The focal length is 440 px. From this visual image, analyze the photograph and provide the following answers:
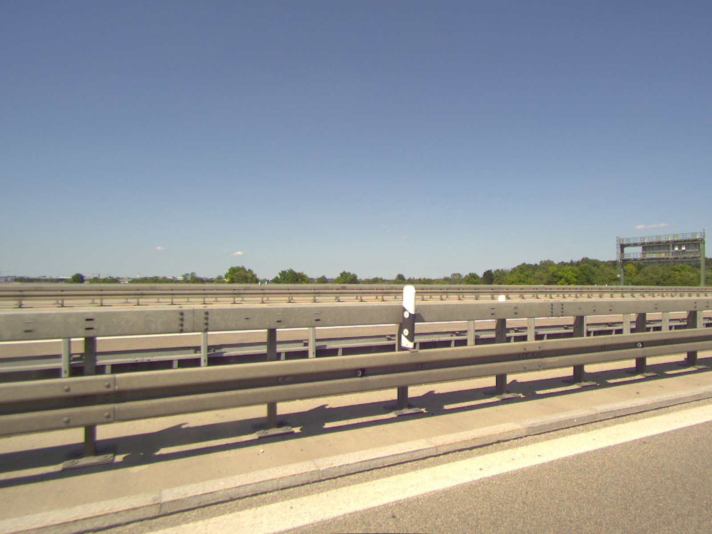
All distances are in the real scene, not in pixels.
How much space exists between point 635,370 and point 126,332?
5756 mm

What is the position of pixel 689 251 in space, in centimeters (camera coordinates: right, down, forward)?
(5820, -259, 7265)

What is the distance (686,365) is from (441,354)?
4.25m

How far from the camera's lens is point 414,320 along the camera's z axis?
423 centimetres

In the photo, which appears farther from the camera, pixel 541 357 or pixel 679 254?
pixel 679 254

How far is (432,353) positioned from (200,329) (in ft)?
21.6

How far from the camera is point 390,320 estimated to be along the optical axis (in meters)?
4.16

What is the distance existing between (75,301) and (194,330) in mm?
19461

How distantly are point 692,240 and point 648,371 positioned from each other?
87.8 meters

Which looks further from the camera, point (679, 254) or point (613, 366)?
point (679, 254)

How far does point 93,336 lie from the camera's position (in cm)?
317

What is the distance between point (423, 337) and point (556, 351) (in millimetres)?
2145

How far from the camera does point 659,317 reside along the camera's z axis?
915 cm

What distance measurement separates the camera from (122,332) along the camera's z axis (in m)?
3.24

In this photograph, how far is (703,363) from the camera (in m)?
6.52

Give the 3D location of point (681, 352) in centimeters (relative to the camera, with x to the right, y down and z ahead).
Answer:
(524, 132, 670)

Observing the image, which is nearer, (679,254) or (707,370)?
(707,370)

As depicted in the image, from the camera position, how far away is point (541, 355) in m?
4.74

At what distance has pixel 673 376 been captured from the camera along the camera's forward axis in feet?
18.9

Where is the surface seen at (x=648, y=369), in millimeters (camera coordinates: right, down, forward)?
(4225, 1428, 6061)

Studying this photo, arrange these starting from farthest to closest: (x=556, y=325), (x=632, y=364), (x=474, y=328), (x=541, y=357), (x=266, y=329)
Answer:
(x=556, y=325) > (x=474, y=328) > (x=632, y=364) > (x=541, y=357) > (x=266, y=329)

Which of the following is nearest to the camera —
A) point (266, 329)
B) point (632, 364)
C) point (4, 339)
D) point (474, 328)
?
point (4, 339)

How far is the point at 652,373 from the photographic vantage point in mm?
5895
